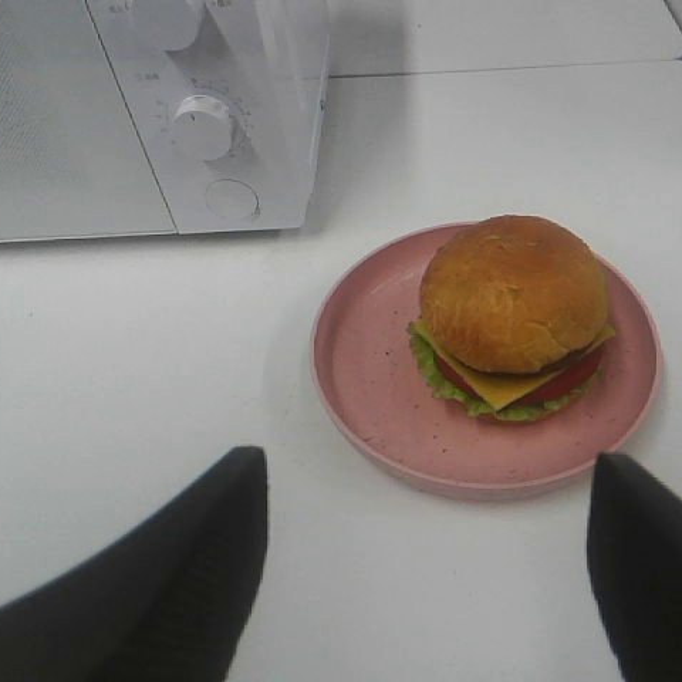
my fingertips and the pink speckled plate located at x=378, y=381: how far apart in cm?
31

In gripper-forward terms, how far away is the burger from the tips in cm?
23

Tell the distance of the fingers tips to the white microwave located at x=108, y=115. Give it in cm.
41

How far is the burger laterally from where the fingertips are in cm?
right 4

